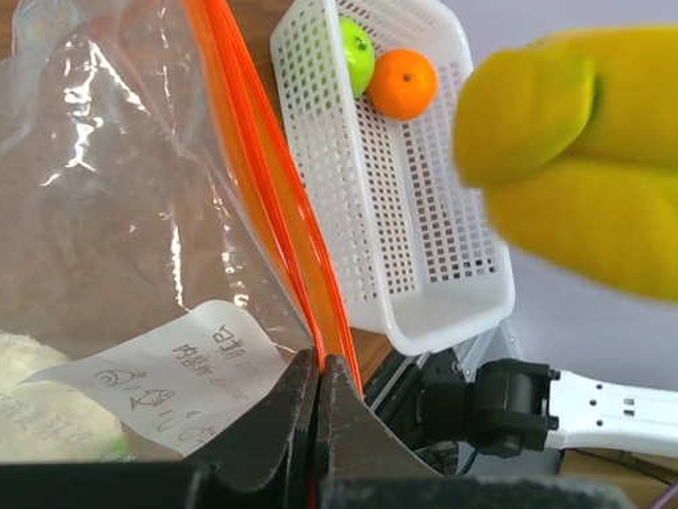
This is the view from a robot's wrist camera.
Between the spot at pixel [552, 245] and the spot at pixel [589, 418], the nearer to the camera turns out to be the spot at pixel [552, 245].
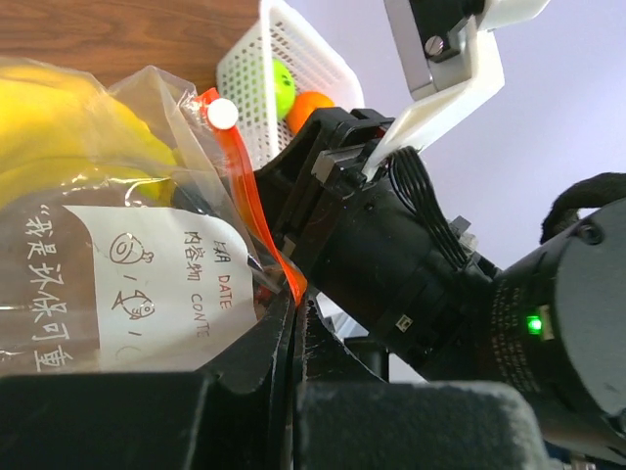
Between the spot at pixel [470, 211] and the spot at pixel [282, 16], the nearer to the camera turns out to be the spot at pixel [282, 16].
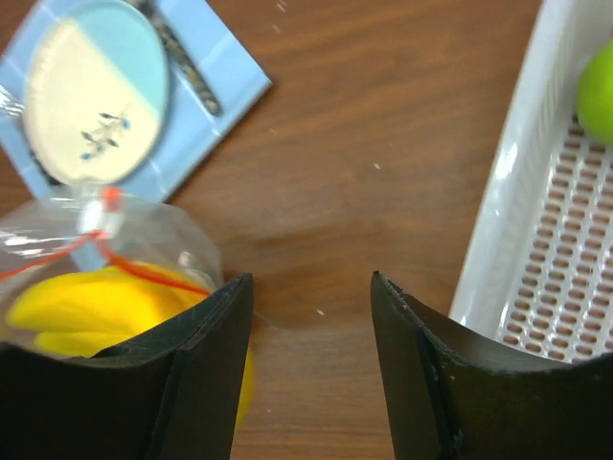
Between the spot at pixel [73, 298] and the spot at pixel [261, 300], the nearer to the camera turns out to be the spot at pixel [73, 298].
